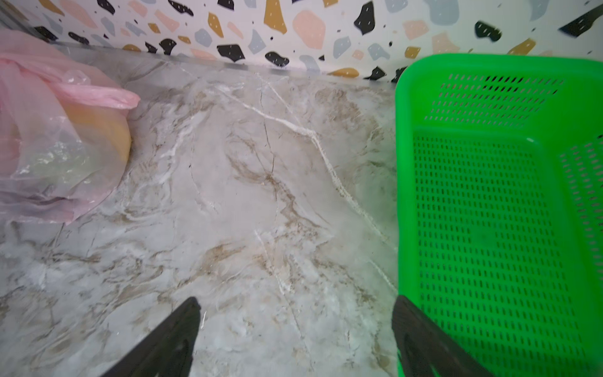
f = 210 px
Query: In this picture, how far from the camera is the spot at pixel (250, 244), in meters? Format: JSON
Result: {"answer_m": 0.291}
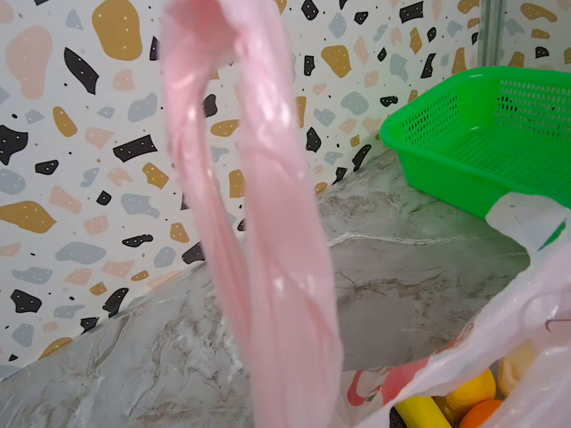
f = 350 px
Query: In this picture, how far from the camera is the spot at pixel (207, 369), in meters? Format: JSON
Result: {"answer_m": 0.433}
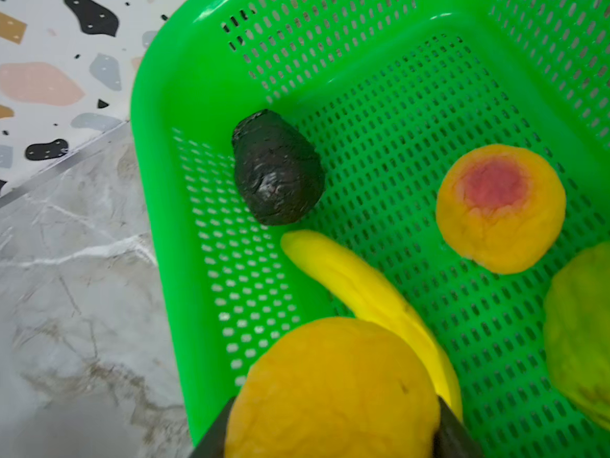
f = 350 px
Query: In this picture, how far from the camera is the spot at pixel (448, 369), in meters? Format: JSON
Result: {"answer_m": 0.166}
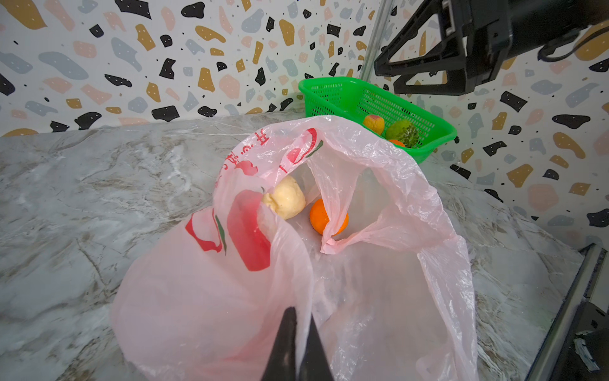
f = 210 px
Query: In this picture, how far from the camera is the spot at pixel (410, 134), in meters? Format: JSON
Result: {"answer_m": 0.536}
